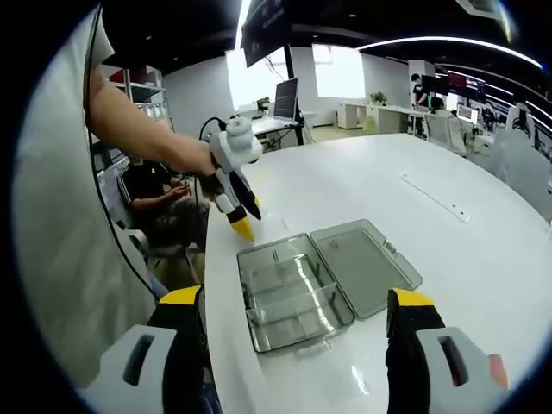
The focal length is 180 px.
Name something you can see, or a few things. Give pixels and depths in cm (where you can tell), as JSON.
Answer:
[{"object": "fixture box", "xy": [289, 291], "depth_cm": 25.5}, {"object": "bench", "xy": [483, 267]}, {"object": "seated person", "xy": [159, 197]}]

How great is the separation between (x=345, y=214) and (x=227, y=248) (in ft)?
0.855

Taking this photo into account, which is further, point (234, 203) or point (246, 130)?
point (234, 203)

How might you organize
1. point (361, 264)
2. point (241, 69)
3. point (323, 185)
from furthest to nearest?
point (241, 69), point (323, 185), point (361, 264)

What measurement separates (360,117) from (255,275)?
4633 millimetres

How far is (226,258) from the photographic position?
1.065ft

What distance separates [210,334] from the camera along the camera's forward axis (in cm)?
20.0

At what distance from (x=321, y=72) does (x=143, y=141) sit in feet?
15.195

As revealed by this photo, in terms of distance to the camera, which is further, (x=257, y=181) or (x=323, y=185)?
(x=257, y=181)

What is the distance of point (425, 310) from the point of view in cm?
6.5

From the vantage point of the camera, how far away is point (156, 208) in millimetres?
861

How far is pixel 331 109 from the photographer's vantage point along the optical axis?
13.113ft

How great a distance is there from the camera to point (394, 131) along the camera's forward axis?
3.261 meters

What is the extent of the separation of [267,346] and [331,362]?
3.32 inches

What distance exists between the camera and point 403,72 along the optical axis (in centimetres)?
351.0

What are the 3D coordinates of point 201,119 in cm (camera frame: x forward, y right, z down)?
(326.6, -194.0, -198.0)

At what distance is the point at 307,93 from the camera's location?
3.663 metres

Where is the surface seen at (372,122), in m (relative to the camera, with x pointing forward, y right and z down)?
(3.247, 1.721, -1.864)
